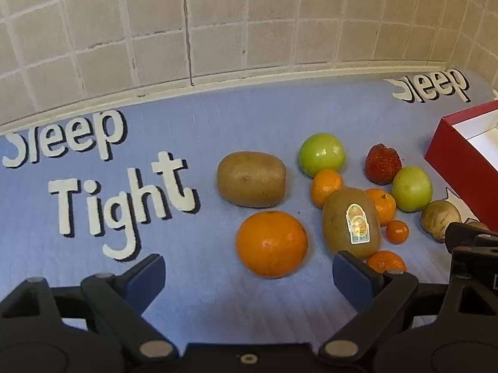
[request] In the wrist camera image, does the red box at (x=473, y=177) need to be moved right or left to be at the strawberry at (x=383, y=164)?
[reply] Left.
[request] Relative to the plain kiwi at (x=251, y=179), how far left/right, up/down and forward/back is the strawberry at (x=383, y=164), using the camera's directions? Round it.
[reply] Right: 14 centimetres, up: 2 centimetres, forward: 4 centimetres.
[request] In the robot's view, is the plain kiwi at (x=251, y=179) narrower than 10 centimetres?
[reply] Yes.
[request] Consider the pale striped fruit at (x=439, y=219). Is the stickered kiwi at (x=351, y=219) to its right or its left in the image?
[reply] Left.
